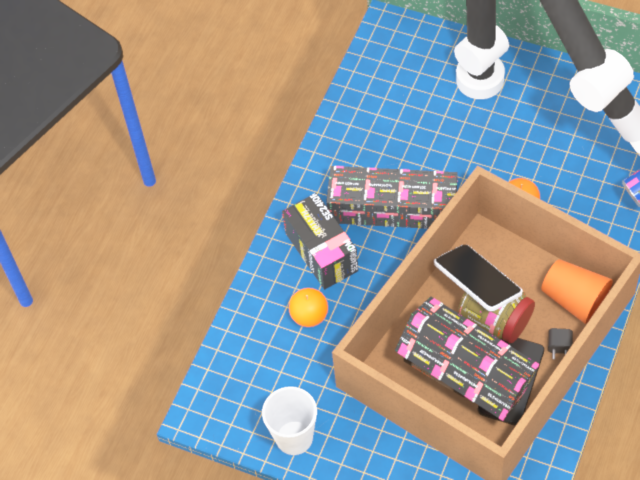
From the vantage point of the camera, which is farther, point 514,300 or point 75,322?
point 75,322

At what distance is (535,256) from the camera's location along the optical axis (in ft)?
7.976

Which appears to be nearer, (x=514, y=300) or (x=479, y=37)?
(x=514, y=300)

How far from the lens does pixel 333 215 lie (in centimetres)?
246.7

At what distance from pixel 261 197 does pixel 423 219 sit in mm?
854

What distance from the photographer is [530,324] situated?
2368 mm

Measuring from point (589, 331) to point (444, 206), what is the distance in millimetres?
336

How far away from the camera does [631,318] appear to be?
304.4 centimetres

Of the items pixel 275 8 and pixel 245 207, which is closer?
pixel 245 207

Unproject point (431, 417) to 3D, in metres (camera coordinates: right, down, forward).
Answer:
(0.162, 0.259, 2.184)

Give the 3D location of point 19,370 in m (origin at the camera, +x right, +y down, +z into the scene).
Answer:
(-0.615, 0.267, 3.068)

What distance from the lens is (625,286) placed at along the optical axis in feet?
7.480

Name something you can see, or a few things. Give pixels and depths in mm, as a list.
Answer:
- cup [290,419]: 2299 mm

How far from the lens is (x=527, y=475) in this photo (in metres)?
2.242

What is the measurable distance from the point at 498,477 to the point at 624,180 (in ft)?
1.736

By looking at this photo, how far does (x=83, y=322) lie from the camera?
10.225 ft

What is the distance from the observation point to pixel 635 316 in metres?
3.046

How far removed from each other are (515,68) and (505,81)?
3.4cm
